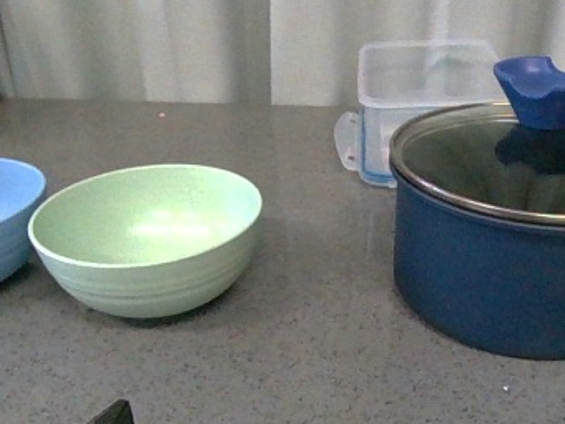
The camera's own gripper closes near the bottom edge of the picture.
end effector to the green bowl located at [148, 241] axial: 32.2 centimetres
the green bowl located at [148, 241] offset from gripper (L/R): left by 13.9 centimetres
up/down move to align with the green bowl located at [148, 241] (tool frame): down by 13.8 centimetres
